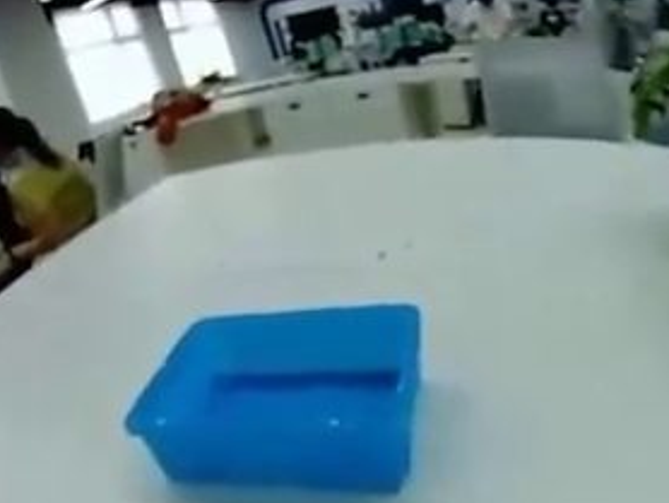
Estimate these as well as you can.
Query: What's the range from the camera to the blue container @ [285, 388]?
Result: Roughly 35.0cm
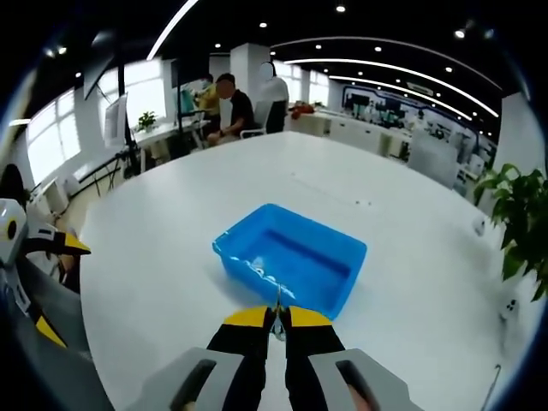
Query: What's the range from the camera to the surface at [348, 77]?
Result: Roughly 442.2cm
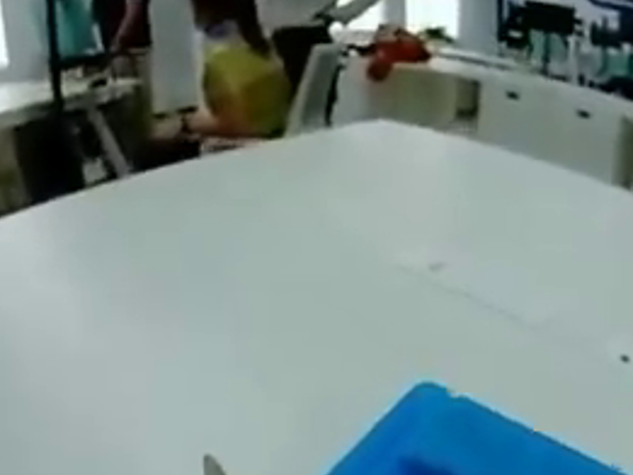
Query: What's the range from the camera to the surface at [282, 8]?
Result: Roughly 217.7cm
